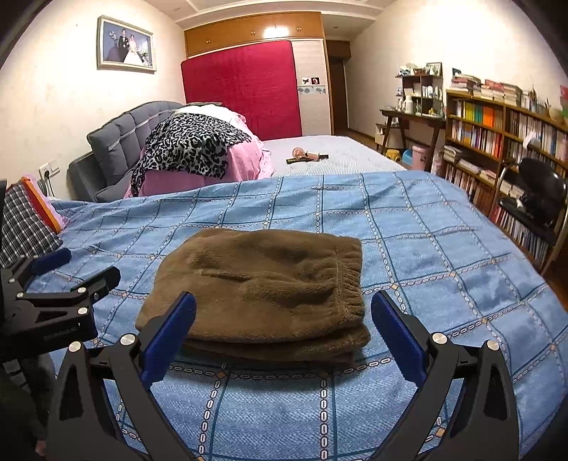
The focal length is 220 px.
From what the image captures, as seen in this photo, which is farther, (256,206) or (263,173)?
(263,173)

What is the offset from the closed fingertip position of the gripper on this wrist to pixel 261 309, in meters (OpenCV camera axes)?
(-0.025, 0.056, 0.123)

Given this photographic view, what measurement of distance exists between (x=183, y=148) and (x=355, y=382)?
3.824 ft

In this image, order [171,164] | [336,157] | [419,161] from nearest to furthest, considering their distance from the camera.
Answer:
1. [171,164]
2. [336,157]
3. [419,161]

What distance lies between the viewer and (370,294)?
0.325 metres

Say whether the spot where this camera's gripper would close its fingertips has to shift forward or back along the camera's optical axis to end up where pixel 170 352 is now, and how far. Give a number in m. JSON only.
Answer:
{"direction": "back", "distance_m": 0.048}

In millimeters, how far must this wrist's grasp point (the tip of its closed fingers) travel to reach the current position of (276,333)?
121

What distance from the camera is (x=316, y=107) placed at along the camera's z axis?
3.364m

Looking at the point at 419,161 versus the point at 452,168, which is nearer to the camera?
the point at 452,168

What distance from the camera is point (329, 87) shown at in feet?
10.562

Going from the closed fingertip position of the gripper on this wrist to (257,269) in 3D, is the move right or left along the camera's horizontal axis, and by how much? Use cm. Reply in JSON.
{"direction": "left", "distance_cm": 3.5}

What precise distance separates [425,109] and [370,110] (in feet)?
6.550

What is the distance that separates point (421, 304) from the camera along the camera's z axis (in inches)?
11.08

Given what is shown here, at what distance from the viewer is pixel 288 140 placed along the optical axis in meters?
2.429

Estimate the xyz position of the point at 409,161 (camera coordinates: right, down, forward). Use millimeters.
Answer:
(1761, -983, 2531)

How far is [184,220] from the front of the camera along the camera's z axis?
1.982 ft

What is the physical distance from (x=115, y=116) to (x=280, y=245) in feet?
6.791

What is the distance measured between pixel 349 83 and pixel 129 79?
16.776 feet

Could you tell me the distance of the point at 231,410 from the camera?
0.189 m

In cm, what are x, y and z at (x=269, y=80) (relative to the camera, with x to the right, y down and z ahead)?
(-17.8, -235.6, 278.4)

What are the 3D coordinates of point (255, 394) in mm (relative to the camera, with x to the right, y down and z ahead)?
(-32, 193, 208)

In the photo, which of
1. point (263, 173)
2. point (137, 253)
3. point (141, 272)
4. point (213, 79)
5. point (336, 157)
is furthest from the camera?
point (213, 79)

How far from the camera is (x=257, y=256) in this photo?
0.323 m

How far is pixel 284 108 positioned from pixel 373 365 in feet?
11.501

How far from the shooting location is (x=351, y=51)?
3.769 m

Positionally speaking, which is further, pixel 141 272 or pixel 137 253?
pixel 137 253

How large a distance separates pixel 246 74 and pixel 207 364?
363.5 cm
